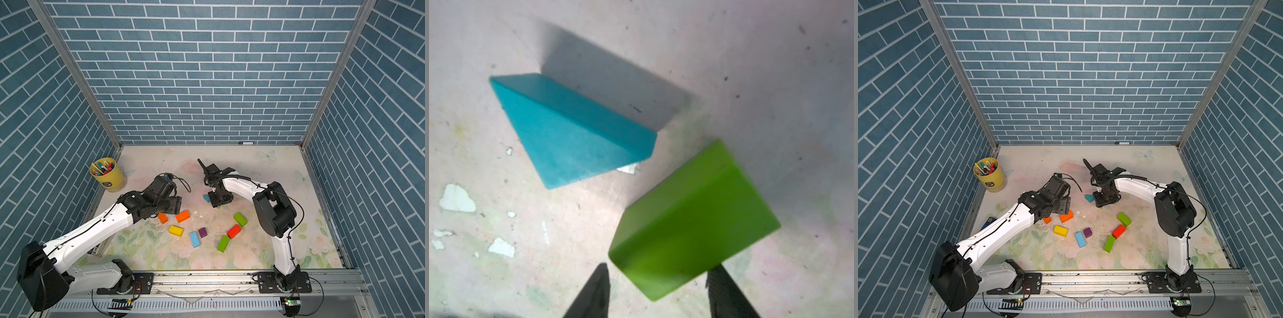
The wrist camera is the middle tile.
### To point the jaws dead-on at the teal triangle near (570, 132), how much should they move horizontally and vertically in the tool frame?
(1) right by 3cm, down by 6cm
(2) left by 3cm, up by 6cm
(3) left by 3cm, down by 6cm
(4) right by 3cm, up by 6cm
(2)

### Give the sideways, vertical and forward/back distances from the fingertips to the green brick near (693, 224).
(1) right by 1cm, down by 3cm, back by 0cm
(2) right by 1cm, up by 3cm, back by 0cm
(2)

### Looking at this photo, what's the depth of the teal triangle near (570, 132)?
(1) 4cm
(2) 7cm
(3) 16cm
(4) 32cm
(2)

